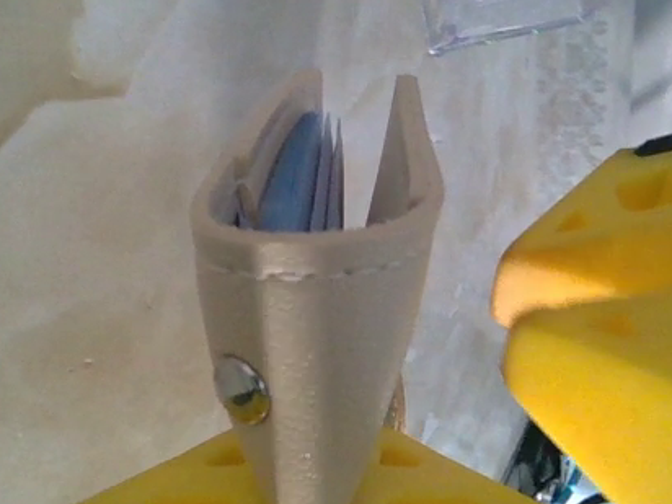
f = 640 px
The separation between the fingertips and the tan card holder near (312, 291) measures 5 cm.
